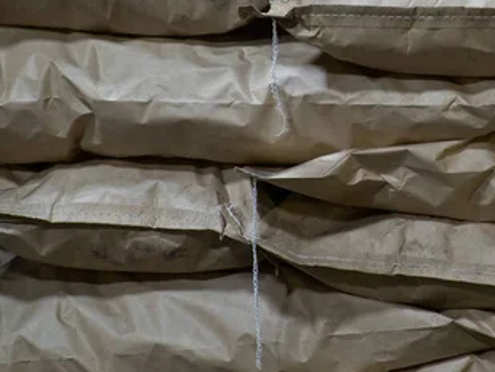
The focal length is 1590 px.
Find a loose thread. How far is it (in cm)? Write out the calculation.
Location: (255, 274)
Opposite edges: (252, 178), (258, 369)
Span in pixels = √((258 − 252)² + (369 − 178)²) = 191 px
Physical span ≈ 21.7 cm
Depth = focal length × physical span ÷ span in pixels = 1590 × 21.7 ÷ 191 = 180.6 cm
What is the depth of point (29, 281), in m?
1.855
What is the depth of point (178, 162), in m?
1.840
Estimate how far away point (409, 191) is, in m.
1.788
